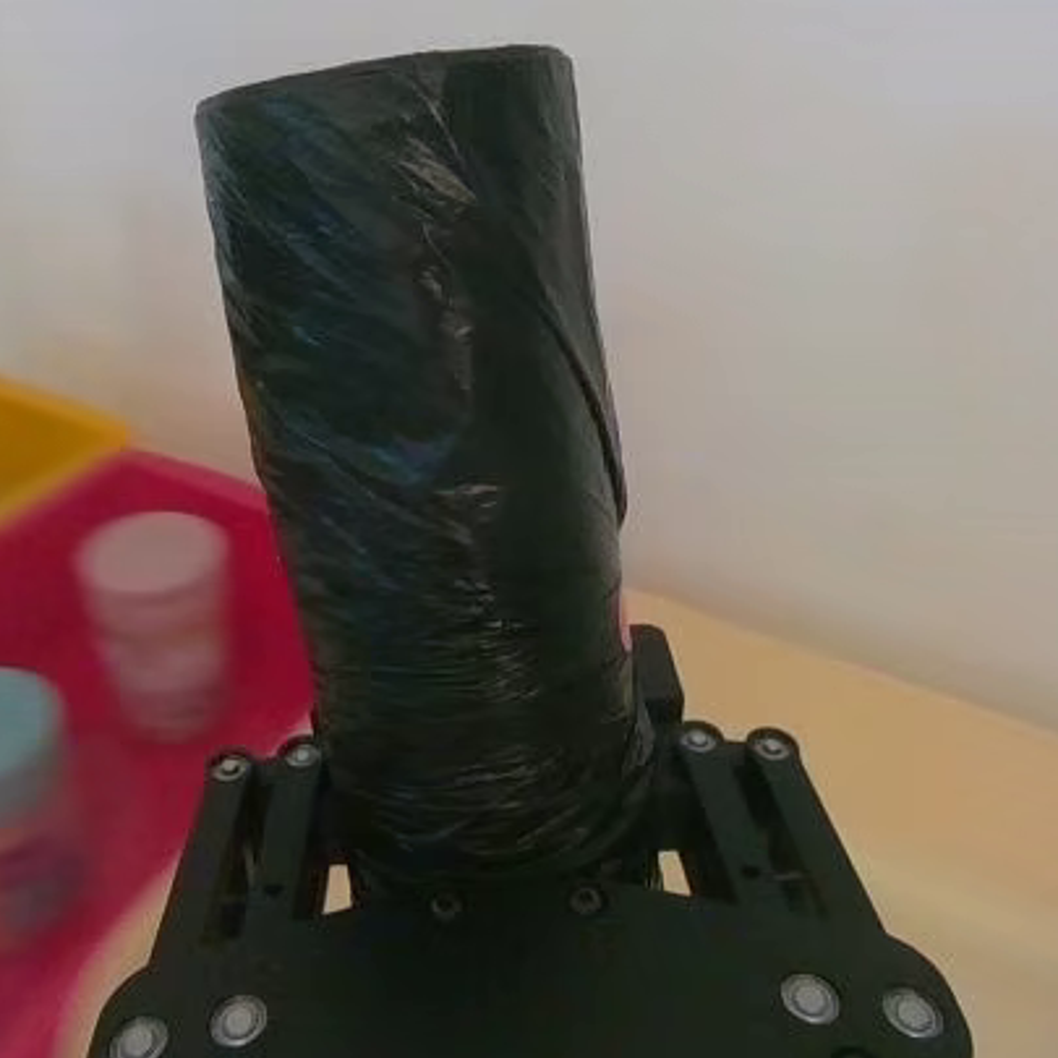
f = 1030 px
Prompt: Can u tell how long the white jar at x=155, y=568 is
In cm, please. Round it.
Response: 8 cm.

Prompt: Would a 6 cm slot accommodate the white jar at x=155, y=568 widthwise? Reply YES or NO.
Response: YES.

